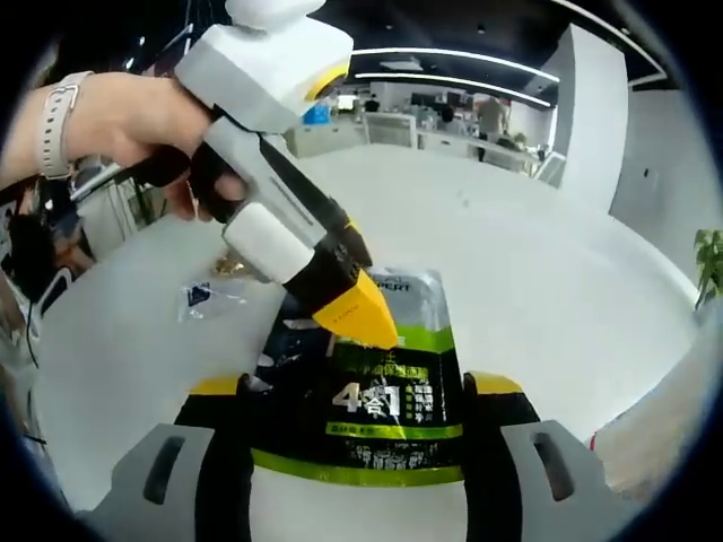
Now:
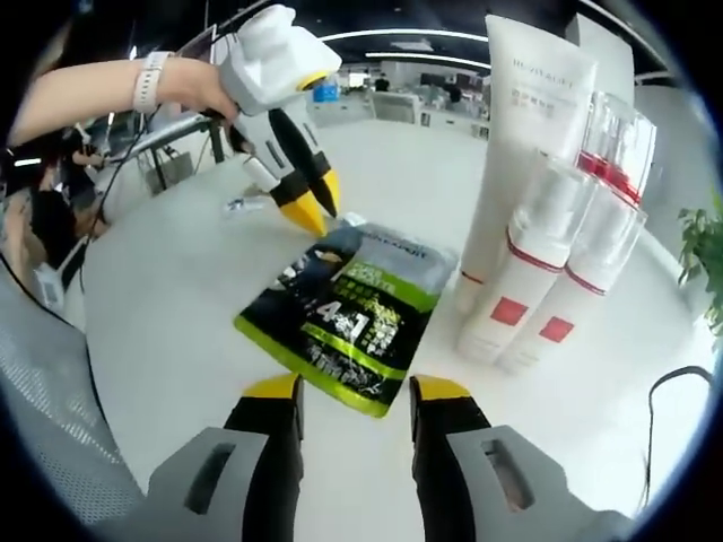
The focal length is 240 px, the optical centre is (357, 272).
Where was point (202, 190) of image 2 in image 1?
[164, 249]
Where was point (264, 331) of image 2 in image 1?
moved
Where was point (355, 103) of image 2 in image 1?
[346, 125]
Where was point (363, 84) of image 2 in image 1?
[352, 106]
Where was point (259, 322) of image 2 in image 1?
moved
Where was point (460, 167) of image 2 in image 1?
[497, 209]
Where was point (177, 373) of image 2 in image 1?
out of view
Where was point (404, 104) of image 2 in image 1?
[398, 125]
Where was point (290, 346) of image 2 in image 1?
moved
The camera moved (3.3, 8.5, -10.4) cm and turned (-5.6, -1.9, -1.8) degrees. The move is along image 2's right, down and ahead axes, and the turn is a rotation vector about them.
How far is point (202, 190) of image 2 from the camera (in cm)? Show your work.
In image 1: (164, 249)
Lens distortion: too large to triangulate
Depth by eye ~ 34.4 cm
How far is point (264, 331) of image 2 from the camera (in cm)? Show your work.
In image 1: it moved, so can't triangulate
Depth by eye ~ 14.7 cm
